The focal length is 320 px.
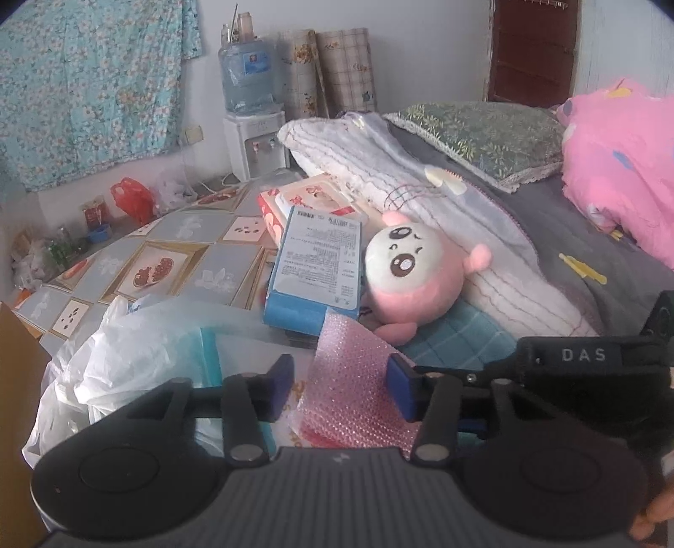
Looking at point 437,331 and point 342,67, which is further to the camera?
point 342,67

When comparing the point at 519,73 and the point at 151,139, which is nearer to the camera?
the point at 151,139

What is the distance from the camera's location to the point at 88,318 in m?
0.314

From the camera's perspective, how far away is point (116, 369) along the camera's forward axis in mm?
139

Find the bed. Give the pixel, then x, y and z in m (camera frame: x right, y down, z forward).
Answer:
(547, 236), at (0.253, -0.064, 0.325)

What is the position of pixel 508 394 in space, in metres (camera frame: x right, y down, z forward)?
(0.052, 0.032, 0.084)

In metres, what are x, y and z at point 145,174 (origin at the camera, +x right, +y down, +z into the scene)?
(-1.031, -0.606, 1.368)

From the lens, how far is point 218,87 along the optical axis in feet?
4.259

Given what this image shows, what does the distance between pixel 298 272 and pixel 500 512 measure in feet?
0.729

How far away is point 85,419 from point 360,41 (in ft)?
5.923

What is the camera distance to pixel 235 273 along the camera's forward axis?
355 millimetres

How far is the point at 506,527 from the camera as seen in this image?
3.7 centimetres

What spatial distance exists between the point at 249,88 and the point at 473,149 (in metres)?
1.225

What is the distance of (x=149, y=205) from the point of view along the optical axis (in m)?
1.350

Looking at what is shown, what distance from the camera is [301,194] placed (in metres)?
0.366

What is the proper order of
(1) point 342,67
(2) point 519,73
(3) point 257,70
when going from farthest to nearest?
(2) point 519,73, (1) point 342,67, (3) point 257,70

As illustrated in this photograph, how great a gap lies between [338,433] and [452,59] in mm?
2469

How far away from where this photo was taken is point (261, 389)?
99mm
